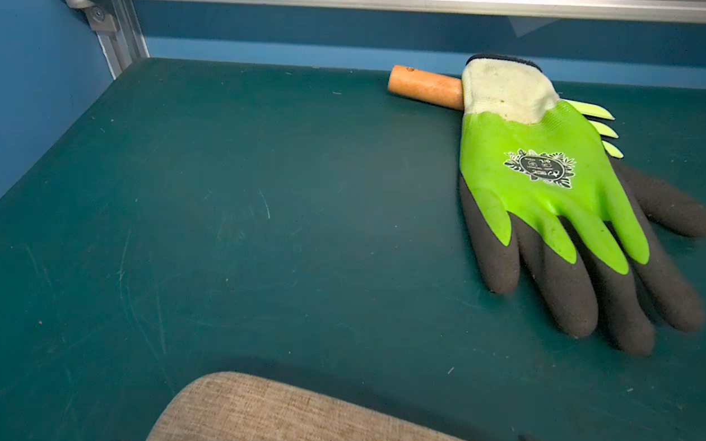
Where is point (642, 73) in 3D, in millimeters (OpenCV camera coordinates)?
(282, -135, 396)

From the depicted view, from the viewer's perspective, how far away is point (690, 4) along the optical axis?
32.8 centimetres

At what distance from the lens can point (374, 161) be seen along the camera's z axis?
296 mm

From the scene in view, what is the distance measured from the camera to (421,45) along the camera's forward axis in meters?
0.399

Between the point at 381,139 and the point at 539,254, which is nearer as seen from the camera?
the point at 539,254

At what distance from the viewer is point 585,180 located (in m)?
0.250

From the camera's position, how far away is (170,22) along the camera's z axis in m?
0.409

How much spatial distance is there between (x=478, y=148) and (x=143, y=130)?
0.919ft

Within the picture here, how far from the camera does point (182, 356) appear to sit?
18.9 centimetres

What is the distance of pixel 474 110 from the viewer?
0.302m

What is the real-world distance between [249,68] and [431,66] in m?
0.195

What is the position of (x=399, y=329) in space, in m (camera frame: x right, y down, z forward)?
(0.024, 0.055, 0.204)

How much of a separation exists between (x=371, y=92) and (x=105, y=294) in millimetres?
272

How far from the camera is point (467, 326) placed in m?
0.205

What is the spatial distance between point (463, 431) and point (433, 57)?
1.124 ft

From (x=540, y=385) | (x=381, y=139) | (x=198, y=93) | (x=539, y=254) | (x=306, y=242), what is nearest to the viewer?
(x=540, y=385)

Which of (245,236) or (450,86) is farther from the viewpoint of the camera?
(450,86)

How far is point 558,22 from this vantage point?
37.9 centimetres

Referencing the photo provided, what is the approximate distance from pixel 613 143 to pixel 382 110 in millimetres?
187

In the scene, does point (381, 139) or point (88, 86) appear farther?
point (88, 86)

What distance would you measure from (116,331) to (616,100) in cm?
43.5

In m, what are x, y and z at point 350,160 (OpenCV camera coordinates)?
(-0.004, -0.043, 0.297)

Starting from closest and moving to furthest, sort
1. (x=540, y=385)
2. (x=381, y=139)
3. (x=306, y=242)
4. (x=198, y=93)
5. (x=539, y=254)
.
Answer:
1. (x=540, y=385)
2. (x=539, y=254)
3. (x=306, y=242)
4. (x=381, y=139)
5. (x=198, y=93)
